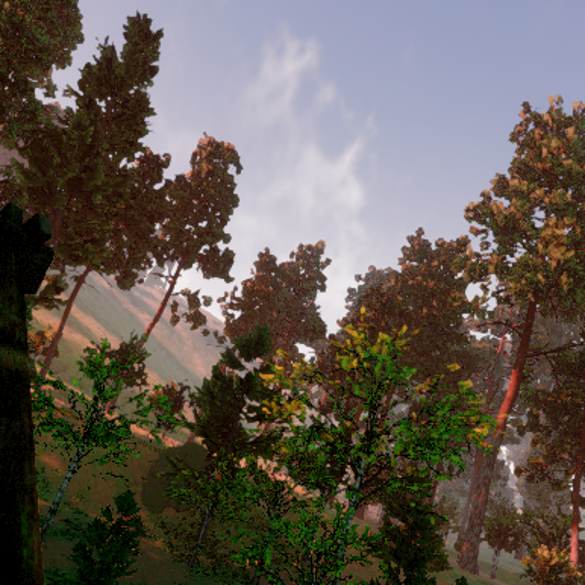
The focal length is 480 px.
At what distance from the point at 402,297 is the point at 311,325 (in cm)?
1306

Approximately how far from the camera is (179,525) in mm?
30564

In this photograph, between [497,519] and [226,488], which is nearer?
[226,488]

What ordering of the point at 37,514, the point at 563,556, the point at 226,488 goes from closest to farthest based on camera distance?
the point at 37,514, the point at 226,488, the point at 563,556

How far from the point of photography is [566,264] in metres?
51.1

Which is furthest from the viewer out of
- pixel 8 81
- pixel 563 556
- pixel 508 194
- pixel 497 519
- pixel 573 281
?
pixel 508 194

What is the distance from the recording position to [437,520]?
36.3m

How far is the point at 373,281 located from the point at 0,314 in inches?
3005

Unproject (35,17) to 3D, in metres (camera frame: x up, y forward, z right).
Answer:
(20.25, 37.04, -19.14)

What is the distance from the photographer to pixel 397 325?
204ft

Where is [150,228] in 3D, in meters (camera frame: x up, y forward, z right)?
(5.74, 44.62, -13.06)

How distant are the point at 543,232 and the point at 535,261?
6.33m

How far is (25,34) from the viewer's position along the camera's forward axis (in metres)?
35.1

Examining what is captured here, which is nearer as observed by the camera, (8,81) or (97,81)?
(8,81)

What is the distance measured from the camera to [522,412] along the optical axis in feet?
223

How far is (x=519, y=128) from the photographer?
6224cm

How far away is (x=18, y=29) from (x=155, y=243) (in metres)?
18.8

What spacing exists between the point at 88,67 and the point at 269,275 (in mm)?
28219

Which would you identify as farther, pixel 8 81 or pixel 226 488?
pixel 8 81

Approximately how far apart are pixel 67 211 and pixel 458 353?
1859 inches

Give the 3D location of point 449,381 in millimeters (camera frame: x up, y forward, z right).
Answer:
(-11038, 59254, 19073)

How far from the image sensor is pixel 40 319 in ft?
208

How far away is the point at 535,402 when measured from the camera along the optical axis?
4804 cm
